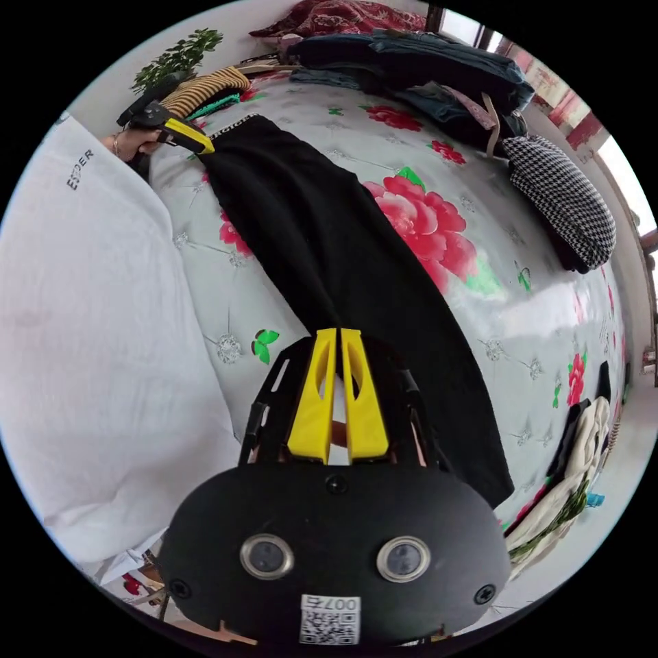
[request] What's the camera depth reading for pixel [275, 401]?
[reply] Roughly 76 millimetres
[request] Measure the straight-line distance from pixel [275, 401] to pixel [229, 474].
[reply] Roughly 35 millimetres
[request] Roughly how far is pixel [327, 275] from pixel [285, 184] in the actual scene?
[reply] Roughly 144 millimetres
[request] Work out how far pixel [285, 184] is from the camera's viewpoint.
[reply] Roughly 201 millimetres
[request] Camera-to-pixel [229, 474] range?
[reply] Roughly 45 millimetres
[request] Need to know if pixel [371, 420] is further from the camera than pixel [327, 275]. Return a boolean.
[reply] False
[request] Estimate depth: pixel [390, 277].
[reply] Roughly 198 millimetres
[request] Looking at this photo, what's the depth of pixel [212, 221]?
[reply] Roughly 212 millimetres
